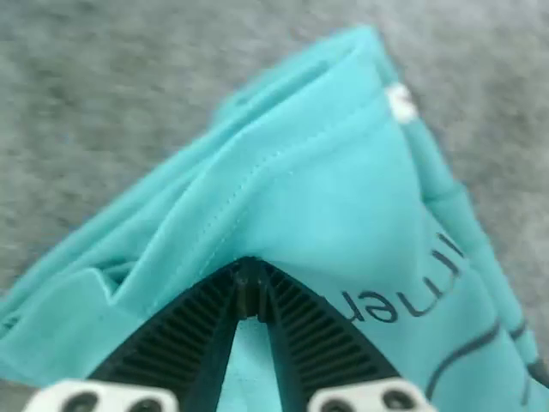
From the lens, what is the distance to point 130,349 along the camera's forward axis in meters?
0.084

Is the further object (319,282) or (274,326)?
(319,282)

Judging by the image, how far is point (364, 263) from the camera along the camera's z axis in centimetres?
12.9

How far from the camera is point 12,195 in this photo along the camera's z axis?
0.418ft

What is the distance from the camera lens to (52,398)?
6.7cm

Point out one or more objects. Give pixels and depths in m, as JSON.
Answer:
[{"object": "teal shirt", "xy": [342, 190], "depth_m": 0.122}]

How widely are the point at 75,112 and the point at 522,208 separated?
15.4 centimetres

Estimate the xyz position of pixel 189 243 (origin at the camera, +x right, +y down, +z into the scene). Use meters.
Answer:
(-0.030, 0.012, 0.124)

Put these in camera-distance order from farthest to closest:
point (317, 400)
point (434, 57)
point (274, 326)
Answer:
point (434, 57) → point (274, 326) → point (317, 400)

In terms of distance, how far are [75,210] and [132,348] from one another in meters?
0.065

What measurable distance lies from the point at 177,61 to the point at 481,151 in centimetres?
10.4

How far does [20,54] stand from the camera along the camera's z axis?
11.6cm

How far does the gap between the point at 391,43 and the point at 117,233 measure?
10.5 cm

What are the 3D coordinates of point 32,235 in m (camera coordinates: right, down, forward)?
(-0.085, 0.010, 0.131)

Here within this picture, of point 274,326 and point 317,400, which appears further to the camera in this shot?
point 274,326

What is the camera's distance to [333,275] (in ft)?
0.428

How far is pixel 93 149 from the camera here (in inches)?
4.91

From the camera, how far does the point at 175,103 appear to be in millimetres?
122
